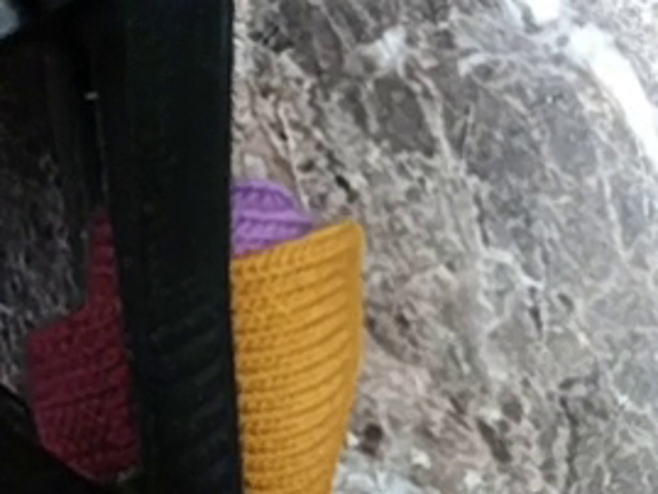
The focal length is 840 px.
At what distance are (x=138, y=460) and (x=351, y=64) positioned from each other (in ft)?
0.197

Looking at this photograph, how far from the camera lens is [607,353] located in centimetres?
10.6

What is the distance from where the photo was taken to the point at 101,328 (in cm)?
8.8

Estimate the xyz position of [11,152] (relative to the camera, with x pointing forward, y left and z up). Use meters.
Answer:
(0.119, 0.047, 0.014)

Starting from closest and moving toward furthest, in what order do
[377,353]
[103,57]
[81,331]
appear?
[103,57] → [81,331] → [377,353]

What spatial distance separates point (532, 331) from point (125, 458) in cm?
5.3

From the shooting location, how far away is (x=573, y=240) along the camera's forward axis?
0.107 meters

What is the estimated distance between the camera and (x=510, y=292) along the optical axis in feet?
0.354

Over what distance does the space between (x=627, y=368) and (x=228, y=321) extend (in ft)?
0.183

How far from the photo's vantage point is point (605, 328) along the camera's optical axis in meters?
0.106

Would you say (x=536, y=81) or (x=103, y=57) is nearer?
(x=103, y=57)

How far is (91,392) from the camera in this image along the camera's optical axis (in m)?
0.089

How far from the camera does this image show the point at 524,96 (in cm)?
10.9

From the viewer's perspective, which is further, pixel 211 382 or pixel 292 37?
pixel 292 37

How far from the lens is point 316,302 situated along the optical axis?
0.092m

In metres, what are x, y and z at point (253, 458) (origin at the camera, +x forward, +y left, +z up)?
(0.089, 0.008, -0.023)

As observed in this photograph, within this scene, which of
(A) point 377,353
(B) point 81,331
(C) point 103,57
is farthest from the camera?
(A) point 377,353

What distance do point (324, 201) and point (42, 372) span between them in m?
0.043

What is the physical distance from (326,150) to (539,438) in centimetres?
4.8

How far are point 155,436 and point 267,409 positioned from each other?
0.048 ft

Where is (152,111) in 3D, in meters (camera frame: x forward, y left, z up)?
(0.066, 0.014, 0.011)

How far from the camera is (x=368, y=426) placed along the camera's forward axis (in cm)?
11.0
